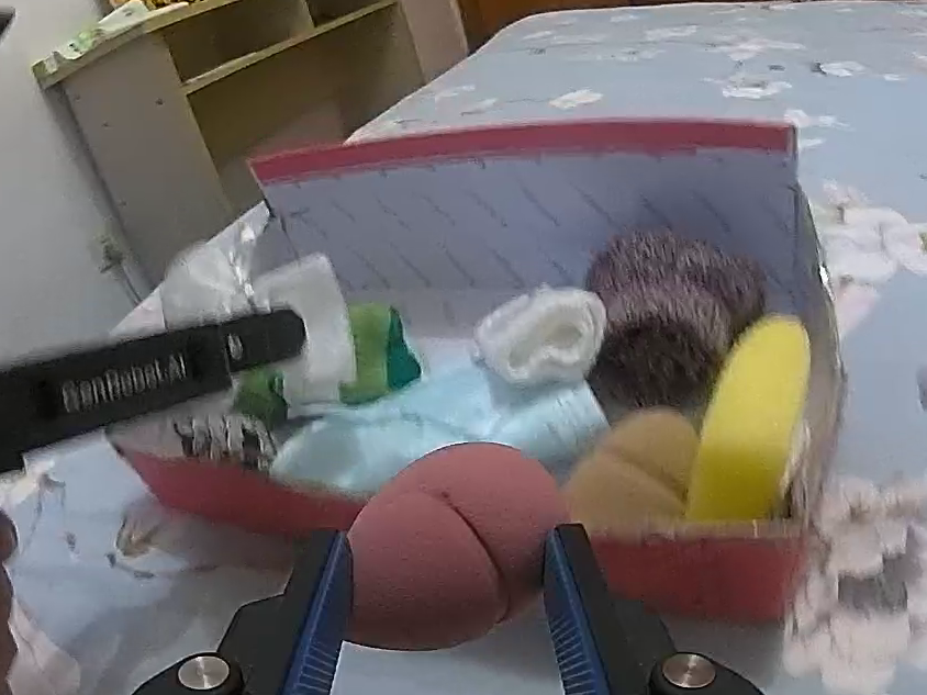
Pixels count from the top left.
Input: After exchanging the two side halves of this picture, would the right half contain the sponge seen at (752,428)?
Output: No
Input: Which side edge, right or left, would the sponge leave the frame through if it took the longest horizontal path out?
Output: Left
